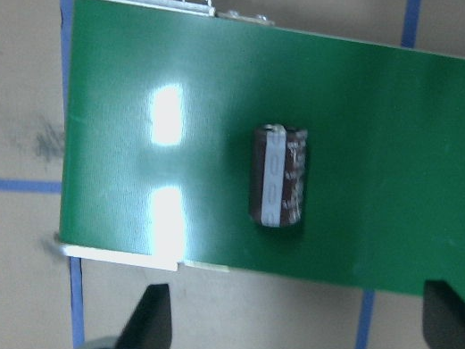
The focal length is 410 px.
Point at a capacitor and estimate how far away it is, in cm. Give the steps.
Position in the image: (279, 145)
Edges: (274, 227), (281, 125)
Size in the image = √((281 − 274)² + (227 − 125)²) = 102 px
Actual size ≈ 5.9 cm
Distance = focal length × actual size / size in the image = 410 × 5.9 / 102 = 23.7 cm
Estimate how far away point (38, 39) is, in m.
0.287
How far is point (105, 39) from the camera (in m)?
0.235
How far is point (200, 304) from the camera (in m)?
0.328
